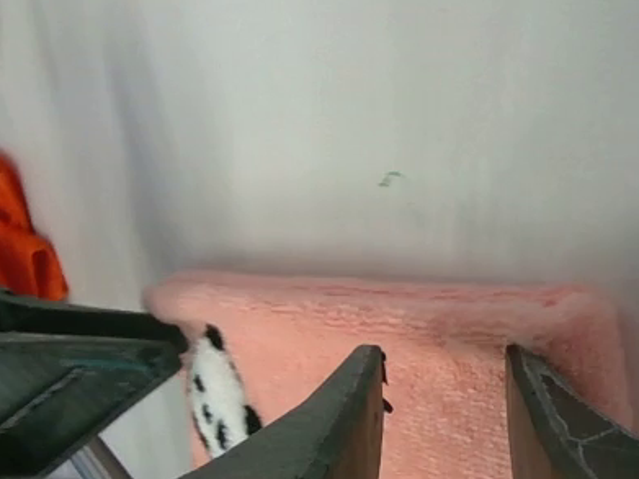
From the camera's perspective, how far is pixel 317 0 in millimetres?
185

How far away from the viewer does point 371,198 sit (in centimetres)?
18.7

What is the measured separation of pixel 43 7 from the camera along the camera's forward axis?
396 millimetres

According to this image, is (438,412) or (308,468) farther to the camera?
(438,412)

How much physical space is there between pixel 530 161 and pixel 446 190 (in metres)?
0.027

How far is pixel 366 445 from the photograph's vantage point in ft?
0.390

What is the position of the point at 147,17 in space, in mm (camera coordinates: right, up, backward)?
(-61, 82, -282)

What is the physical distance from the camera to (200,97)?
26.2 centimetres

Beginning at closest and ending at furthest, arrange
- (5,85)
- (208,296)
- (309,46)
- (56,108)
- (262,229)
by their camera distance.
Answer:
(309,46) < (262,229) < (208,296) < (56,108) < (5,85)

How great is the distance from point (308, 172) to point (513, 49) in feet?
0.297

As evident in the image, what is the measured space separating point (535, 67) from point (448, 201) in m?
0.040

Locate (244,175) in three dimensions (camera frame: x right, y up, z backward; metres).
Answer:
(-0.024, 0.021, -0.249)

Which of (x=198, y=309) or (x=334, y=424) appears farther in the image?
(x=198, y=309)

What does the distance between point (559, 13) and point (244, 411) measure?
18.8cm

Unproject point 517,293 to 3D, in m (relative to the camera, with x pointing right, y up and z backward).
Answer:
(0.042, -0.011, -0.146)

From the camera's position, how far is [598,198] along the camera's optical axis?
0.124 meters

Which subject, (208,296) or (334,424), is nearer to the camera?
(334,424)

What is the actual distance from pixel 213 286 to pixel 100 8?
134 mm

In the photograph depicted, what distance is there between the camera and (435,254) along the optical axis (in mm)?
170

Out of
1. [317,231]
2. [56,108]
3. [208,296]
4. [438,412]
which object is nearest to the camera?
[438,412]

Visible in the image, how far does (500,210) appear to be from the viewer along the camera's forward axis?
147mm

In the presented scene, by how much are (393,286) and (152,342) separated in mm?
135

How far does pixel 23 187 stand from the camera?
1.877 ft
